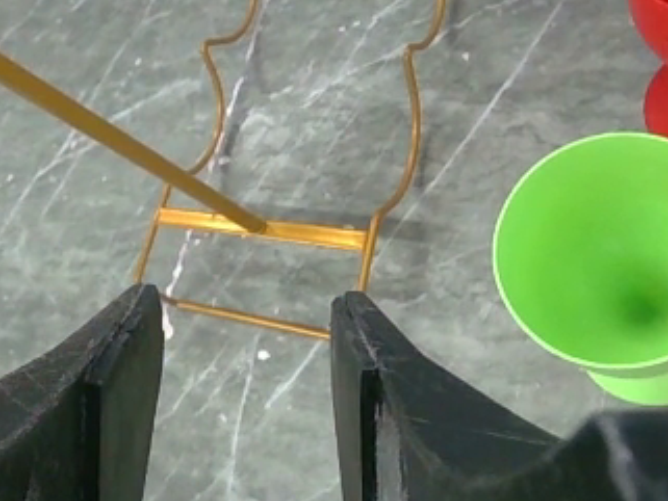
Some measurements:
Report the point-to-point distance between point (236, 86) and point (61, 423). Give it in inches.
Looks like 20.3 in.
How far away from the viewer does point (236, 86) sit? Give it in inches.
Depth: 22.9 in.
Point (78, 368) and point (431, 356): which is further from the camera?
That's point (431, 356).
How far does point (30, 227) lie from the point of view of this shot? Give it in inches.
It's 24.7 in away.
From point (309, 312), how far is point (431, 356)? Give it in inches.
Somewhere around 3.3 in.
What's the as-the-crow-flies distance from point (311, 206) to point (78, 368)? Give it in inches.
Somewhere around 17.1 in.
